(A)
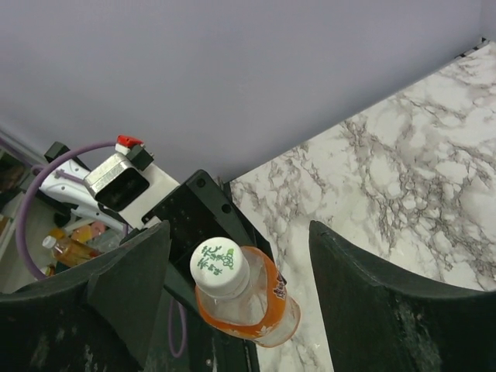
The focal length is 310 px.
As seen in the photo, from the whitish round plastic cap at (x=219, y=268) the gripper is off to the right.
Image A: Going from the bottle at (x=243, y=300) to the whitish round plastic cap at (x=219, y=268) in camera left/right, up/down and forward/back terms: 12 millimetres to the left, 27 millimetres up and 26 millimetres back.
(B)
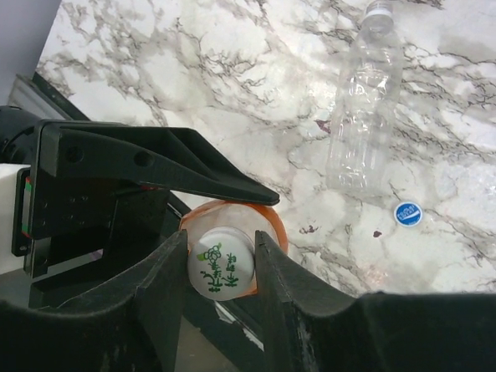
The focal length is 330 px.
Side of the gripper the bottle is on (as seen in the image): right
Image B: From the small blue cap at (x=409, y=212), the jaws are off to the left as seen in the photo.
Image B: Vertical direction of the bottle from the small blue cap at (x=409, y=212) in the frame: up
